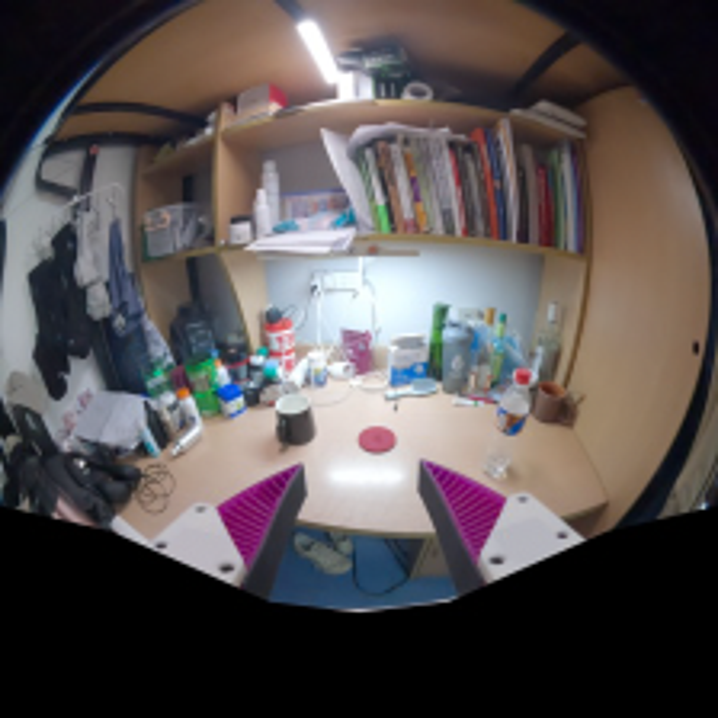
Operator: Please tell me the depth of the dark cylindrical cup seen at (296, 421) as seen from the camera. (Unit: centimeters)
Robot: Approx. 64 centimeters.
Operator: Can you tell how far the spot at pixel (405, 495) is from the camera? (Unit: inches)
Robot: Approx. 20 inches.
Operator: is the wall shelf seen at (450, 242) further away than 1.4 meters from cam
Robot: No.
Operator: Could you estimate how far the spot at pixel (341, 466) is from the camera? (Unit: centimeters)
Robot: Approx. 60 centimeters.
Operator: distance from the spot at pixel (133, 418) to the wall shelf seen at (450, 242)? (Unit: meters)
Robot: Approx. 0.89 meters.
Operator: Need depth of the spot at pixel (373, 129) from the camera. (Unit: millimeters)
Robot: Approx. 475 millimeters.
